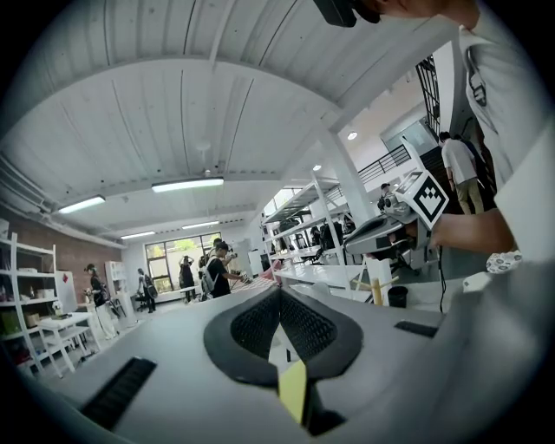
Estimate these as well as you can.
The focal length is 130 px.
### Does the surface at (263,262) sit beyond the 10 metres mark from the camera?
no

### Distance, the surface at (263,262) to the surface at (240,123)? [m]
5.12 metres

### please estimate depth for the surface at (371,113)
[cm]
420 centimetres

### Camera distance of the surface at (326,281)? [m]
1.64 metres

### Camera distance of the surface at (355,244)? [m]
0.21 metres

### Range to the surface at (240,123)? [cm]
157 centimetres

